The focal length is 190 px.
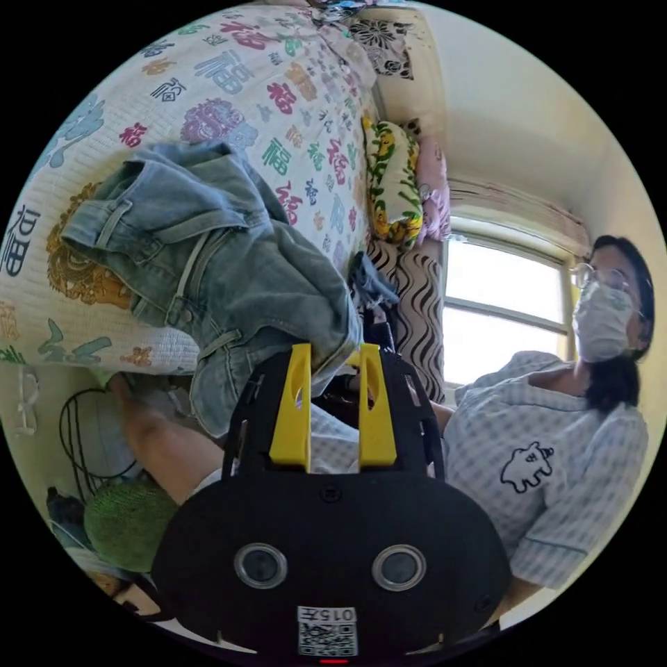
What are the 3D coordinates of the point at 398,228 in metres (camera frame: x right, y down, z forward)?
(0.381, -0.696, 1.071)

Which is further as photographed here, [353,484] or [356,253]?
[356,253]

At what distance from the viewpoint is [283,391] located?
84 mm

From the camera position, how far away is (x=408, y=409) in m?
0.077

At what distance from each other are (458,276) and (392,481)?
5.737 ft

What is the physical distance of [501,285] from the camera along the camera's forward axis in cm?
126.6

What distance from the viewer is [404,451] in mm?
62

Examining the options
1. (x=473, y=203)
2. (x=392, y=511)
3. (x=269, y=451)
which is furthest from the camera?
(x=473, y=203)

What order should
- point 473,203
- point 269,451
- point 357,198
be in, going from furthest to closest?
point 473,203 → point 357,198 → point 269,451

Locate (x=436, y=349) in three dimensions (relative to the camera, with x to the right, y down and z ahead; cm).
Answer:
(55.2, 5.5, 100.3)

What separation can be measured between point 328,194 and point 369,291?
420 millimetres

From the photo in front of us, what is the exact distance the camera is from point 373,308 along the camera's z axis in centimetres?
79.6

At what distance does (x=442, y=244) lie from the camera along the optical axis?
1.266 meters

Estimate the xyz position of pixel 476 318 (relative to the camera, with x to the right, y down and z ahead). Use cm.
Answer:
(113.8, -17.5, 134.5)

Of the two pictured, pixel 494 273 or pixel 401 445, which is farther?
pixel 494 273

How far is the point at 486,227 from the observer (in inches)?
46.62

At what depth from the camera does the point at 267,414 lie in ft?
0.243

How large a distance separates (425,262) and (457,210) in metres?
0.676

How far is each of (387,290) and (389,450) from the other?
2.749 feet

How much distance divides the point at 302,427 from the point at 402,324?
1.042m

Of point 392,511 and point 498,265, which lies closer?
point 392,511

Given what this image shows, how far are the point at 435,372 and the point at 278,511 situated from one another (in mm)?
1096

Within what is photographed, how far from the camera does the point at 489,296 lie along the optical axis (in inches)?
51.20
